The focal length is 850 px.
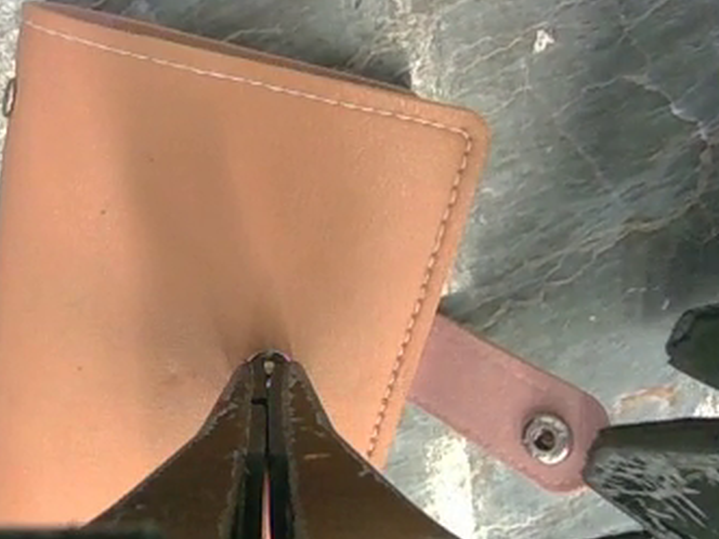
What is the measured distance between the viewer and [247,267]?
0.142 meters

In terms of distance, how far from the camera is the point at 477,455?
200 millimetres

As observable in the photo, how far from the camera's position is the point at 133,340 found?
0.145 m

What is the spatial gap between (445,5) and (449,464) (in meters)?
0.103

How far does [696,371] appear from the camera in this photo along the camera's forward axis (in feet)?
0.607

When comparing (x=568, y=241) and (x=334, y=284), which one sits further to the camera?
(x=568, y=241)

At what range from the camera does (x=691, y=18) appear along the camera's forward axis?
168mm

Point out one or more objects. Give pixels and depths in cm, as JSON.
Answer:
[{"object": "brown card holder", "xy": [224, 221], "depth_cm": 13.9}]

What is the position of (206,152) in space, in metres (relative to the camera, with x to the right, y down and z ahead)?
(-0.025, -0.019, 0.135)

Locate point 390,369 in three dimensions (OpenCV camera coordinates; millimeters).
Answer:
(5, 18, 153)

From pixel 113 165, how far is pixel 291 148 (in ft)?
0.094

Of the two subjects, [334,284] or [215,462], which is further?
[334,284]

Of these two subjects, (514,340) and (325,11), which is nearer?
(325,11)

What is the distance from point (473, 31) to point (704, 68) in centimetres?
4.8

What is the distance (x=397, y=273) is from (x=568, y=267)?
2.11 inches

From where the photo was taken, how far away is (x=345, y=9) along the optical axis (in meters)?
0.154

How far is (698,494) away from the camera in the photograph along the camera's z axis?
0.145m

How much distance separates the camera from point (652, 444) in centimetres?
14.8
